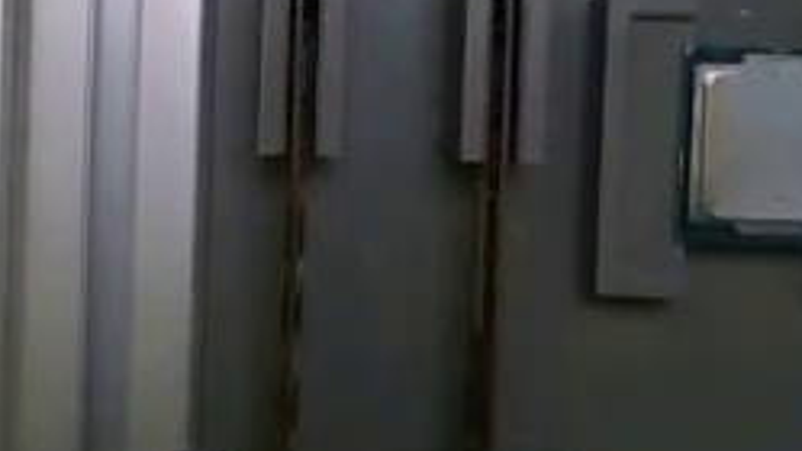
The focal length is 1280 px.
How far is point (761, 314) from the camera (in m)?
0.249
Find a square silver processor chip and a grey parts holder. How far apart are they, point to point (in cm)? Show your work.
Square silver processor chip: pixel (774, 169), depth ≈ 23.6 cm
Grey parts holder: pixel (797, 423), depth ≈ 25.0 cm
Offset across the image ≈ 5.2 cm
Depth offset = 25.0 - 23.6 = 1.4 cm
Total distance = sqrt(offset across the image^2 + depth offset^2) = sqrt(5.2^2 + 1.4^2) = 5.4 cm
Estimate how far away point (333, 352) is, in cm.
24.9
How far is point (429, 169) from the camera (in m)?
0.246
